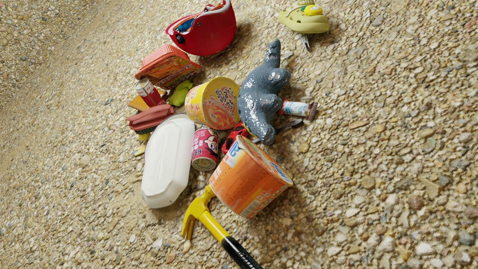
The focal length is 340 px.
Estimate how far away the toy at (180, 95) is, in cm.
112.7
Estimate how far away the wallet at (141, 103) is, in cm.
121.6
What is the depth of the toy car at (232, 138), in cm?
85.7
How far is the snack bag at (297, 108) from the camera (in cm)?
80.5
